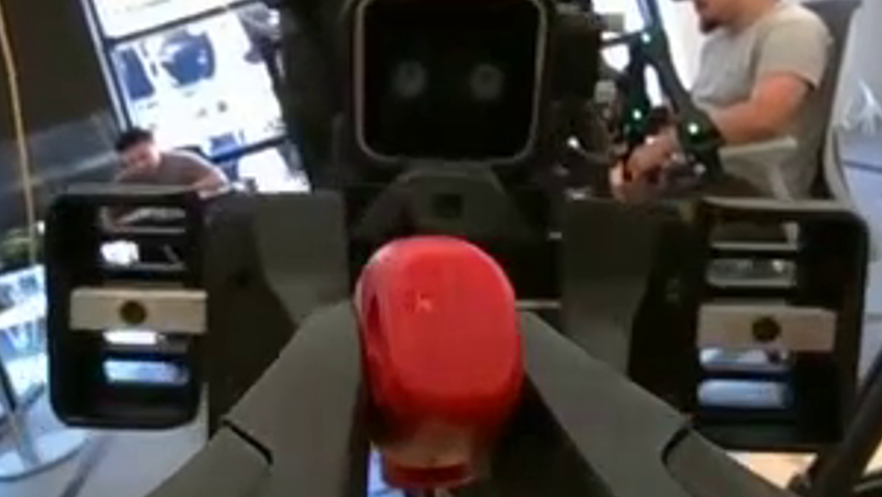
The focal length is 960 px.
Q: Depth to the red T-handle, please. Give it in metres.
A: 0.090 m.
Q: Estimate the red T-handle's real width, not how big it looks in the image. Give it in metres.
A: 0.015 m.
